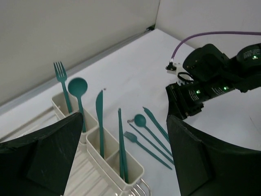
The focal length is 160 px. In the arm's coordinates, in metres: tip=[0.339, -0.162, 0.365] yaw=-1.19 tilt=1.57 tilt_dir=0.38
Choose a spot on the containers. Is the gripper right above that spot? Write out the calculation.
Containers: at (107, 147)
Where the gripper would land: (119, 177)
Error right in the image ≈ -0.032 m
Error up in the image ≈ 0.058 m
Image right, in the arm's axes = (cos(yaw), sin(yaw)) = (cos(-1.19), sin(-1.19)) = (0.372, -0.928)
Image up, in the arm's axes = (-sin(yaw), cos(yaw)) = (0.928, 0.372)
Move = error right · image right + error up · image up = -0.032 · (0.372, -0.928) + 0.058 · (0.928, 0.372) = (0.042, 0.051) m
New position = tip + move = (0.339, -0.162) + (0.042, 0.051) = (0.381, -0.111) m
Distance to move = √(0.042² + 0.051²) = 0.066 m
Lined up (within 0.02 m)? 0.066 ≥ 0.02, so no
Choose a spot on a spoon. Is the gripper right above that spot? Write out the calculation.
Spoon: at (77, 88)
Where the gripper would land: (119, 177)
Error right in the image ≈ -0.101 m
Error up in the image ≈ 0.154 m
Image right, in the arm's axes = (cos(yaw), sin(yaw)) = (cos(-1.19), sin(-1.19)) = (0.372, -0.928)
Image up, in the arm's axes = (-sin(yaw), cos(yaw)) = (0.928, 0.372)
Move = error right · image right + error up · image up = -0.101 · (0.372, -0.928) + 0.154 · (0.928, 0.372) = (0.105, 0.151) m
New position = tip + move = (0.339, -0.162) + (0.105, 0.151) = (0.444, -0.011) m
Distance to move = √(0.105² + 0.151²) = 0.184 m
Lined up (within 0.02 m)? 0.184 ≥ 0.02, so no
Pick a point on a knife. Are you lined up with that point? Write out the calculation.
Knife: at (99, 110)
Where the gripper would land: (119, 177)
Error right in the image ≈ -0.047 m
Error up in the image ≈ 0.103 m
Image right, in the arm's axes = (cos(yaw), sin(yaw)) = (cos(-1.19), sin(-1.19)) = (0.372, -0.928)
Image up, in the arm's axes = (-sin(yaw), cos(yaw)) = (0.928, 0.372)
Move = error right · image right + error up · image up = -0.047 · (0.372, -0.928) + 0.103 · (0.928, 0.372) = (0.078, 0.082) m
New position = tip + move = (0.339, -0.162) + (0.078, 0.082) = (0.417, -0.080) m
Distance to move = √(0.078² + 0.082²) = 0.113 m
Lined up (within 0.02 m)? 0.113 ≥ 0.02, so no
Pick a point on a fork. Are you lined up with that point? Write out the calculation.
Fork: at (62, 81)
Where the gripper would land: (119, 177)
Error right in the image ≈ -0.145 m
Error up in the image ≈ 0.183 m
Image right, in the arm's axes = (cos(yaw), sin(yaw)) = (cos(-1.19), sin(-1.19)) = (0.372, -0.928)
Image up, in the arm's axes = (-sin(yaw), cos(yaw)) = (0.928, 0.372)
Move = error right · image right + error up · image up = -0.145 · (0.372, -0.928) + 0.183 · (0.928, 0.372) = (0.116, 0.203) m
New position = tip + move = (0.339, -0.162) + (0.116, 0.203) = (0.455, 0.041) m
Distance to move = √(0.116² + 0.203²) = 0.234 m
Lined up (within 0.02 m)? 0.234 ≥ 0.02, so no
